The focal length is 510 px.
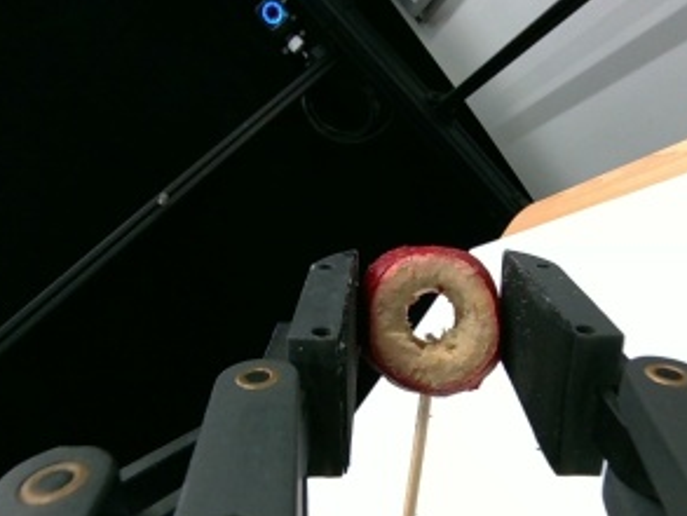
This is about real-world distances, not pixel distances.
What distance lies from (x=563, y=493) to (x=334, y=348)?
213 mm

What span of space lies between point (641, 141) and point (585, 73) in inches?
10.23

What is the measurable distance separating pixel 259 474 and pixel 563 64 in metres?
1.618

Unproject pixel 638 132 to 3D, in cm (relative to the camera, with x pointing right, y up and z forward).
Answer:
(85.9, 36.5, 141.0)

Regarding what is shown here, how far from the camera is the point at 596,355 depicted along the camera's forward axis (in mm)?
70

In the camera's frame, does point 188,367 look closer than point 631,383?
No

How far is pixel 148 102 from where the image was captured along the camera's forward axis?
1266mm

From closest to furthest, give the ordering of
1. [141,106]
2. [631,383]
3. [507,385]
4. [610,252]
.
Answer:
1. [631,383]
2. [507,385]
3. [610,252]
4. [141,106]

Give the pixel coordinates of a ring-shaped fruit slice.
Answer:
(430, 322)

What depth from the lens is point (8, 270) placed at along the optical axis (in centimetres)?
110.2

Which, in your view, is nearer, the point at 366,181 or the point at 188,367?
the point at 188,367

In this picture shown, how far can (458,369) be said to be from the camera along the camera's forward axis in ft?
0.306

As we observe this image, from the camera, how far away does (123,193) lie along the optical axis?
1.214 meters

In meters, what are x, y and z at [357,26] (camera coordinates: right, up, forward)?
(0.041, 0.616, 1.361)

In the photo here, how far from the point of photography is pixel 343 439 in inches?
3.10

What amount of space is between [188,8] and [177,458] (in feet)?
4.849

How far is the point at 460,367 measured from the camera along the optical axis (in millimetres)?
93

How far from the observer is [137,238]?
3.959 feet
